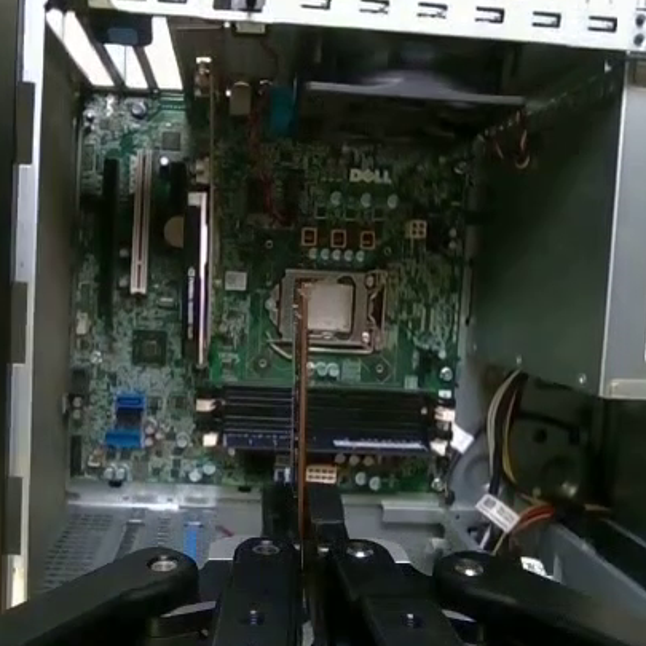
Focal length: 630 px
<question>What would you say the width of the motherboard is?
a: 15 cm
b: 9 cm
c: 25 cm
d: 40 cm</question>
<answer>c</answer>
